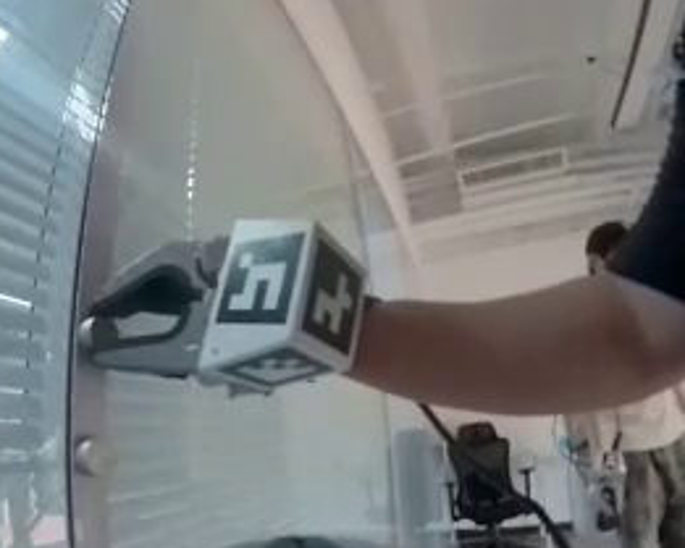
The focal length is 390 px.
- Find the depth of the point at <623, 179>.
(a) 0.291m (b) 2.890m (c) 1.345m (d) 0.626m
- (b)
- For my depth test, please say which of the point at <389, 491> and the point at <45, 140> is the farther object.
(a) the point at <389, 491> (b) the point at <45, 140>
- (a)
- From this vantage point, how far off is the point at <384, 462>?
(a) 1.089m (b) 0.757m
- (a)
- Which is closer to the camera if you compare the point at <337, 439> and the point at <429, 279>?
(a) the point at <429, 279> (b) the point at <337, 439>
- (b)
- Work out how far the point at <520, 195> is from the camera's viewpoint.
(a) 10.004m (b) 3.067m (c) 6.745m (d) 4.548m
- (b)
